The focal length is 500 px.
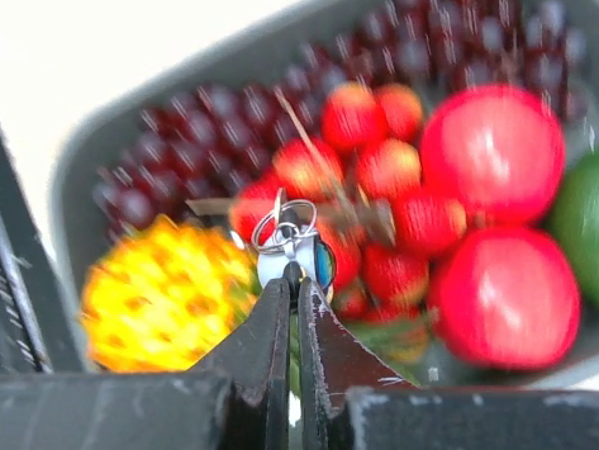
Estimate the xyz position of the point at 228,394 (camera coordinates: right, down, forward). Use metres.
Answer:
(-0.006, 0.013, 0.039)

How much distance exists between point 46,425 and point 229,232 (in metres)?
0.27

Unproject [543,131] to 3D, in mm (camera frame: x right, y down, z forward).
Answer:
(125, -48, 254)

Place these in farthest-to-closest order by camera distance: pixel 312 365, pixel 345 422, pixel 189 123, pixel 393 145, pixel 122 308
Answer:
pixel 189 123 → pixel 393 145 → pixel 122 308 → pixel 312 365 → pixel 345 422

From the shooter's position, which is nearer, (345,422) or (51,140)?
(345,422)

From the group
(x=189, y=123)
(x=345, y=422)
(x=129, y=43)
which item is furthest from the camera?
(x=129, y=43)

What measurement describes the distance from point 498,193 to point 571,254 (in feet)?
0.17

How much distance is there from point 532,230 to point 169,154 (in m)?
0.21

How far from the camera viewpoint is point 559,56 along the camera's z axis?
283mm

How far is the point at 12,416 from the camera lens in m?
0.03

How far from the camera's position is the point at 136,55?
388 millimetres

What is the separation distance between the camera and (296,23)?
30.7cm

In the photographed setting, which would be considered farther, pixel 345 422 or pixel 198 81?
pixel 198 81

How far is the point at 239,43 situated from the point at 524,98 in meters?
0.17

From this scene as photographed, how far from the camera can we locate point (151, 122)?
313 millimetres

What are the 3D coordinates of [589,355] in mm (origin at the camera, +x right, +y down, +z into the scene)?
(144, 65, 244)

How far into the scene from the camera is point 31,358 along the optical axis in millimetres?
366

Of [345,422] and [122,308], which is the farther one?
[122,308]

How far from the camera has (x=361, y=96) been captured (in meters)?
0.28

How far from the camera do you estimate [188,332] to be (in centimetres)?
24.3

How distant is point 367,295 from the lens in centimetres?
28.3

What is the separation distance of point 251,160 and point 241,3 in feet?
0.47

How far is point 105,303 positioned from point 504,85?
0.25 metres
